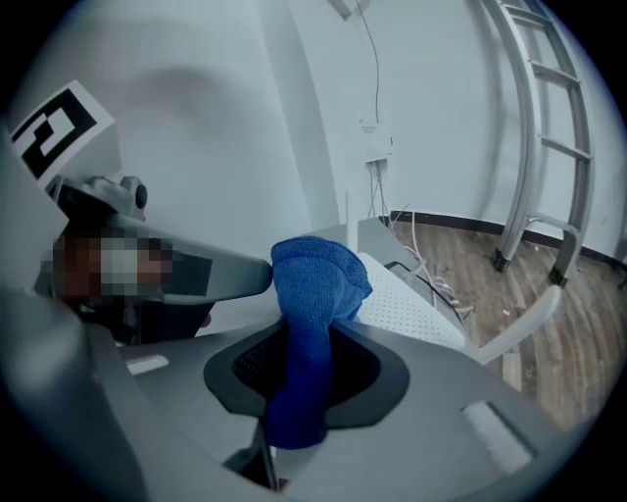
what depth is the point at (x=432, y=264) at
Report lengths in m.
Maybe 0.639 meters.
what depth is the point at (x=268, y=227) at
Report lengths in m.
Maybe 0.381 meters.
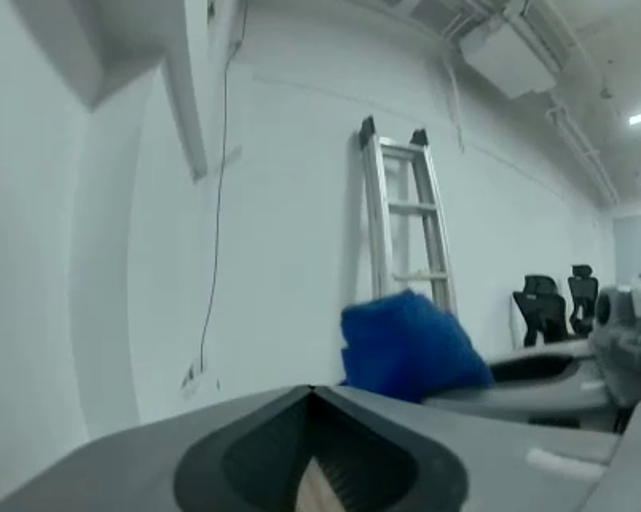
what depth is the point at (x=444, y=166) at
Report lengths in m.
Maybe 1.580 meters.
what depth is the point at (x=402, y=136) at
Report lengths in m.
Maybe 1.471 meters.
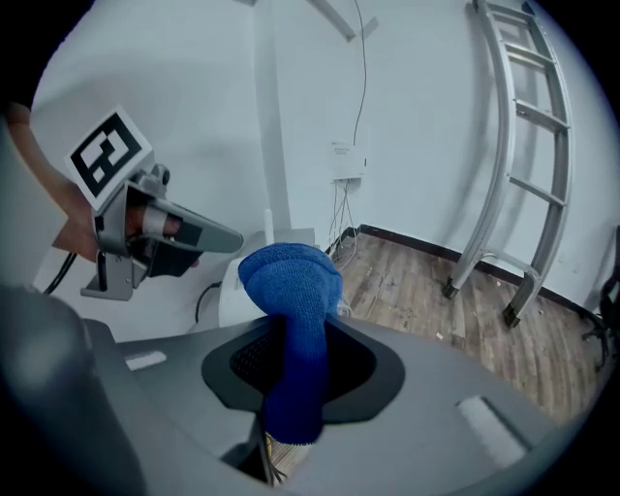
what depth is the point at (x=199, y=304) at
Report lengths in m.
Maybe 0.320 meters.
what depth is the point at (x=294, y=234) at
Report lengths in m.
Maybe 0.488 meters.
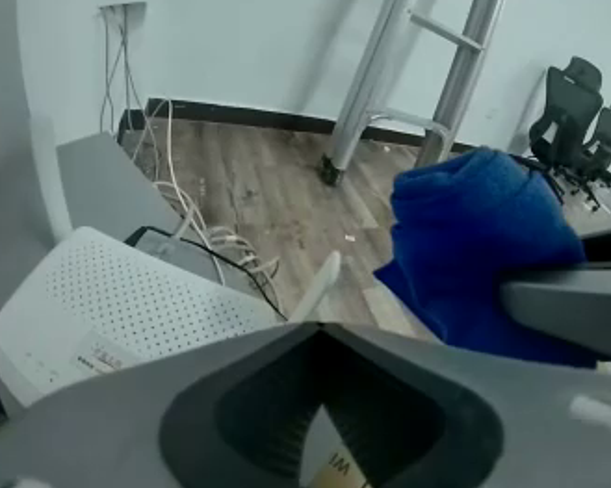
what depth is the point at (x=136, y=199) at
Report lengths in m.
Maybe 0.279 meters.
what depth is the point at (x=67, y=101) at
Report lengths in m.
Maybe 0.376 meters.
